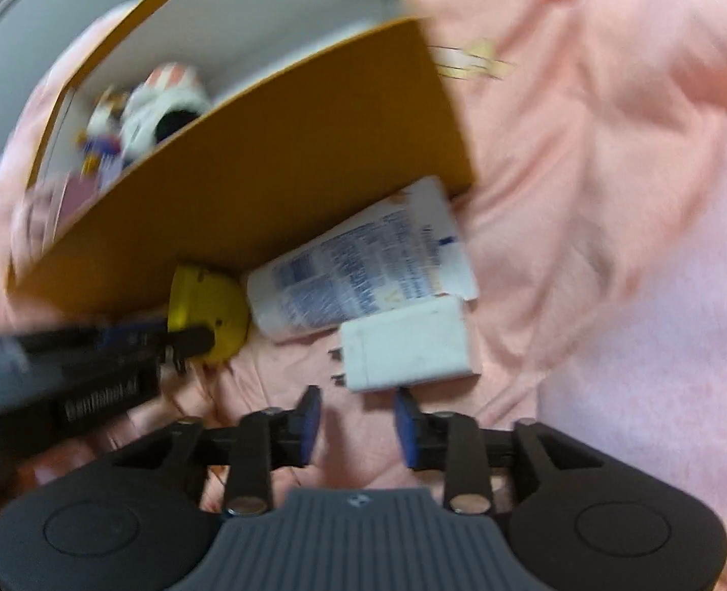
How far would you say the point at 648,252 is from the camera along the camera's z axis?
10.5cm

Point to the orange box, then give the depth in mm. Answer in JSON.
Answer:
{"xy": [263, 177], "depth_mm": 147}

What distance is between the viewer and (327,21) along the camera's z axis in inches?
10.14

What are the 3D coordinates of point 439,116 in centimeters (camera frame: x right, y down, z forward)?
(2.7, -6.5, 12.5)

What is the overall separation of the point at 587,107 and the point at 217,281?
0.237m

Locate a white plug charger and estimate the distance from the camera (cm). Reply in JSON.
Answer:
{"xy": [407, 345], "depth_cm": 15.4}

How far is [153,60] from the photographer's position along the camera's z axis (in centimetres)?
25.9

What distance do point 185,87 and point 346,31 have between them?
13.3 centimetres

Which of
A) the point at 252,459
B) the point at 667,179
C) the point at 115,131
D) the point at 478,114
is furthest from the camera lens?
the point at 115,131

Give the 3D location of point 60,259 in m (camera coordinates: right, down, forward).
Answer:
(-0.174, -0.022, 0.166)

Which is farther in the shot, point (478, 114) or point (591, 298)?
point (478, 114)

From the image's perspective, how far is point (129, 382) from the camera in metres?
0.123

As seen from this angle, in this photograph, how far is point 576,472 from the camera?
0.060 metres

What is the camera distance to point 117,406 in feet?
0.380

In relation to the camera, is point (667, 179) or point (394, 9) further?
point (394, 9)

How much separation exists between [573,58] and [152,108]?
288 millimetres

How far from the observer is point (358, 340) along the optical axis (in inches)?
6.49

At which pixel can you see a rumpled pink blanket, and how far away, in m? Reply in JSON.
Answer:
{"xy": [620, 217], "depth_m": 0.117}

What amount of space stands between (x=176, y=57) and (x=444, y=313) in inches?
12.71

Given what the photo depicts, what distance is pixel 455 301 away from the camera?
15.0cm
